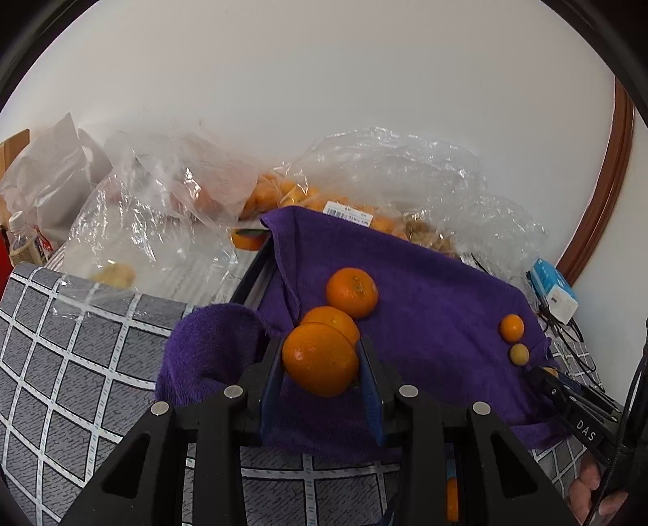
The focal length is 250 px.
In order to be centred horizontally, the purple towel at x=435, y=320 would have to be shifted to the left.
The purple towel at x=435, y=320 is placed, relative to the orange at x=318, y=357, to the right in this shot.
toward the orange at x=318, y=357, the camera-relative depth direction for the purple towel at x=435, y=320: closer
